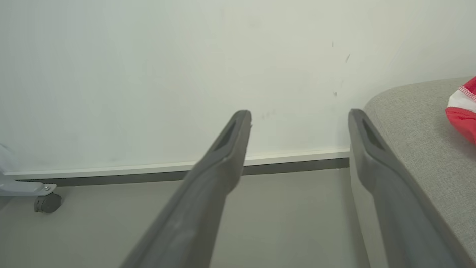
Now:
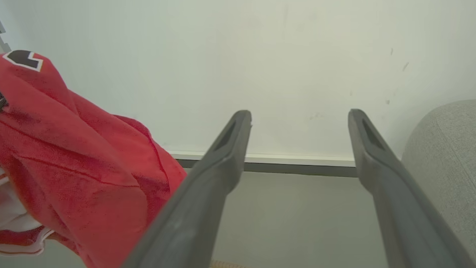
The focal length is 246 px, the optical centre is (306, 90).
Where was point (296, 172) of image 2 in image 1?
[256, 173]
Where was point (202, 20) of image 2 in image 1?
[134, 27]
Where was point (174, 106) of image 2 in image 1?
[116, 121]
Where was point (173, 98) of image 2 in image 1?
[114, 113]
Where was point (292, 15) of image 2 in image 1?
[230, 15]
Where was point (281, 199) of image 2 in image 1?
[242, 202]
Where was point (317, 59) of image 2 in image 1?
[261, 58]
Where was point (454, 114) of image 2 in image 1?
[390, 100]
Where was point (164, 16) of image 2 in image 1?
[91, 26]
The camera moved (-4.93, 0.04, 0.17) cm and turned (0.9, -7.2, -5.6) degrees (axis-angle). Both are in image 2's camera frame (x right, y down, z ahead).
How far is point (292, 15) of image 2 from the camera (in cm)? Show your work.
Same point in image 1: (230, 15)
Lens distortion: small
With the camera's turn undone = (230, 15) rotated by (-0.9, 7.2, 5.6) degrees = (270, 16)
Disparity in x = 270 - 292 = -22 px
Pixels from centre = 270 - 306 = -36 px
Depth = (focal length * move right - pixels from centre * move ahead) / disparity = (246 * (-4.93) - (-36) * 0.17) / (-22) = (-1212.78 - (-6.12)) / (-22) = -1206.66 / (-22) = 54.8 cm
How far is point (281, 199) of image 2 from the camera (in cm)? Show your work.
Same point in image 1: (242, 202)
Lens distortion: small
With the camera's turn undone = (242, 202) rotated by (-0.9, 7.2, 5.6) degrees = (263, 198)
Disparity in x = 263 - 281 = -18 px
Pixels from centre = 263 - 306 = -43 px
Depth = (focal length * move right - pixels from centre * move ahead) / disparity = (246 * (-4.93) - (-43) * 0.17) / (-18) = (-1212.78 - (-7.31)) / (-18) = -1205.47 / (-18) = 67.0 cm
